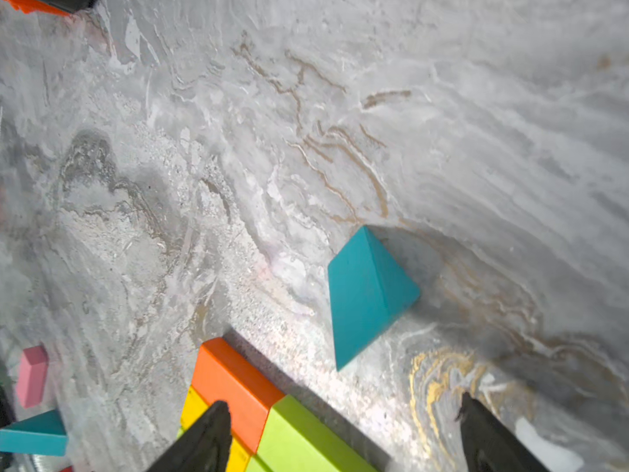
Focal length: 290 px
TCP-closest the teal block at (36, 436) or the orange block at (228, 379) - The orange block.
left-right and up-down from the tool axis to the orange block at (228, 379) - 6.7 cm left, then 4.3 cm down.
